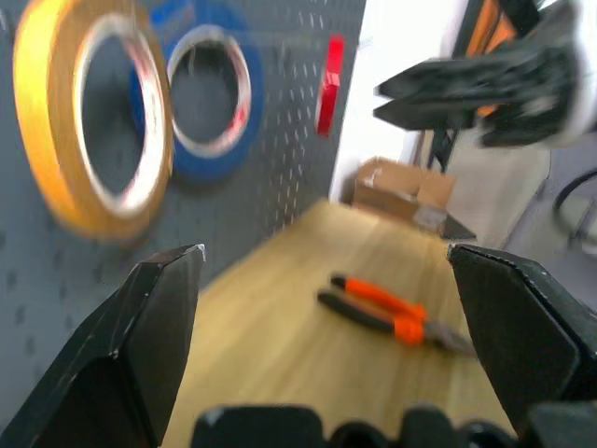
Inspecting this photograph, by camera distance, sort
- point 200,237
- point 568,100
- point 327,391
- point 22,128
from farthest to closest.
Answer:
point 200,237, point 327,391, point 568,100, point 22,128

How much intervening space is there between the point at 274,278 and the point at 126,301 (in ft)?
1.079

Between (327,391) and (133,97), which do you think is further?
(327,391)

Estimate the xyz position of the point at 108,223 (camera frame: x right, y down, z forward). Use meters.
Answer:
(-0.078, -0.001, 0.152)

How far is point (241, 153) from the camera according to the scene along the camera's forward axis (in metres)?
0.287

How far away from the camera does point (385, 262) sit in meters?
0.457

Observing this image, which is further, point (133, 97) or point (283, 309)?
point (283, 309)

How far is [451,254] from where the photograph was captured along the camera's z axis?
109mm

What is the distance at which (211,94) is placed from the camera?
0.276 m

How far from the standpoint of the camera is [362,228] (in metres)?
0.529

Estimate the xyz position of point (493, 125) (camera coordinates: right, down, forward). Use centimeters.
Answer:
(11.4, -5.8, 21.2)

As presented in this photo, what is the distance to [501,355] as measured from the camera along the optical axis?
8.1cm

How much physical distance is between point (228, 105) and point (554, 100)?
0.222 metres

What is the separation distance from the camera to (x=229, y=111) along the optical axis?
0.991 feet

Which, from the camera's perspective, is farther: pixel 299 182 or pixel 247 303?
pixel 299 182

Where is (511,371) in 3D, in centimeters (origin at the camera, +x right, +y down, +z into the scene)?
(4.5, 3.1, 7.7)

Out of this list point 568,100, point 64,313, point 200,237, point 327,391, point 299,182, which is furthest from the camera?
point 299,182

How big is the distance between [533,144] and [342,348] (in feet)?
0.703

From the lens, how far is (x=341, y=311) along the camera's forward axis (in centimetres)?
35.5

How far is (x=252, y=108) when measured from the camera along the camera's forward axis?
284mm

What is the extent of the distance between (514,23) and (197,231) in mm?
281

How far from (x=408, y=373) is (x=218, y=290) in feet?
0.624

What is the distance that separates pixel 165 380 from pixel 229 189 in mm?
279
